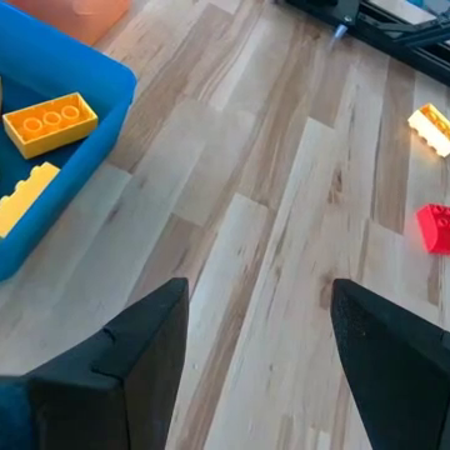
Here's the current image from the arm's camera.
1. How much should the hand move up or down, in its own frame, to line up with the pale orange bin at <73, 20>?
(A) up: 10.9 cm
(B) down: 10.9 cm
A
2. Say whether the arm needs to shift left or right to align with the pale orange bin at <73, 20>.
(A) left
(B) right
A
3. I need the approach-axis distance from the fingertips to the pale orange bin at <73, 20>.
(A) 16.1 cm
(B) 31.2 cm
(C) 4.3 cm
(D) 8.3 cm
B
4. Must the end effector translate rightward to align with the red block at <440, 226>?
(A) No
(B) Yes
B
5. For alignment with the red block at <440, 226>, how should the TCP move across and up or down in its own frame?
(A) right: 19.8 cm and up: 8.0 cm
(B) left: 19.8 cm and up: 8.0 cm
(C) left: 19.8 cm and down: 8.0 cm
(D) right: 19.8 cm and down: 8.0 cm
D
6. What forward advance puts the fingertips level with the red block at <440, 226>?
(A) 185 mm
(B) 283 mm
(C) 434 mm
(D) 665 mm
B
